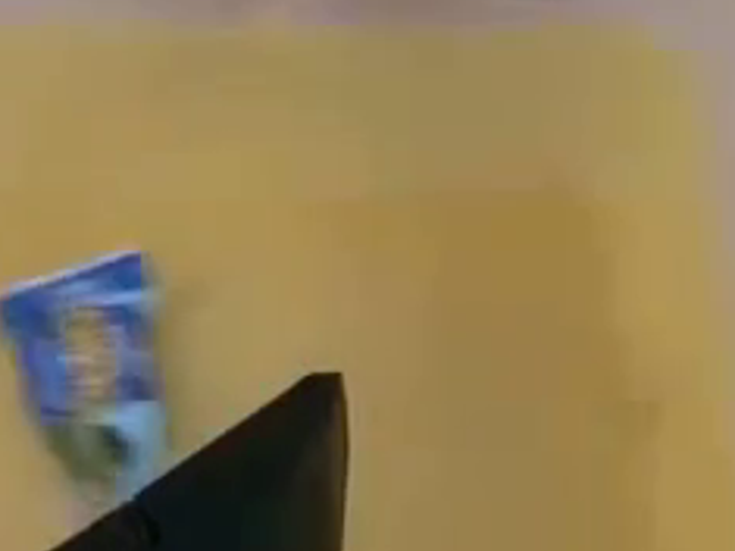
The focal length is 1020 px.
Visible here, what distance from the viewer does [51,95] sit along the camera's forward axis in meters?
0.312

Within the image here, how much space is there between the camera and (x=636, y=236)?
27.3cm

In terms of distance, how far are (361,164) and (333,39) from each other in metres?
0.050

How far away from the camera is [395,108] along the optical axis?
0.995ft

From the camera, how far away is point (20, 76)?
316 millimetres

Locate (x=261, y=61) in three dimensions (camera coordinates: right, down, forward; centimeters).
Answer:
(-3.2, -6.7, 31.5)

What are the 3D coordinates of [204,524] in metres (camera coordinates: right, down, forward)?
(-0.011, 0.017, 0.073)

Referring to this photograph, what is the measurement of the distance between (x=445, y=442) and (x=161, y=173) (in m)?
0.116

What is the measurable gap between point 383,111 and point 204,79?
0.056 meters

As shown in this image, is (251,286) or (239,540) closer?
(239,540)

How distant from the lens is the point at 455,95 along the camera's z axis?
305 millimetres

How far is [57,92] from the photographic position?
0.313 metres

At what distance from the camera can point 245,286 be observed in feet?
0.881

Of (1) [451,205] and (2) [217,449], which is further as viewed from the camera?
(1) [451,205]

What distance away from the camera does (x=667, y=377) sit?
24.9cm

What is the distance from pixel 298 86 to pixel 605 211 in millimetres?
101

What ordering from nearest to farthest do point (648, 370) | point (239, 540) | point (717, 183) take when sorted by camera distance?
point (239, 540), point (648, 370), point (717, 183)

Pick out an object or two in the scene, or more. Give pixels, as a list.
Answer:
- blue granola bar [92,367]
